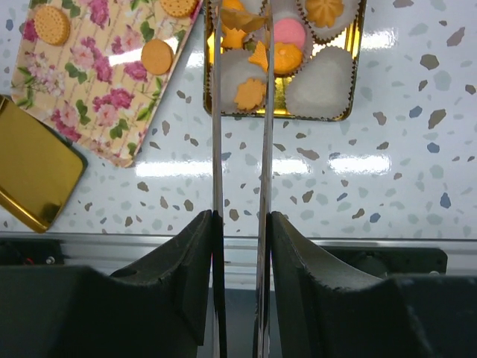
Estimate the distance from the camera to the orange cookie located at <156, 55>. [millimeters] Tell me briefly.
It's 380 millimeters away.
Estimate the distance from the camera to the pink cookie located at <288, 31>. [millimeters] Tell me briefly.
It's 339 millimeters away.
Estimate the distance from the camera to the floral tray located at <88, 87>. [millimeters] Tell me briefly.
It's 416 millimeters away.
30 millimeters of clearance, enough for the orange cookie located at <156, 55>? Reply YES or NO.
NO
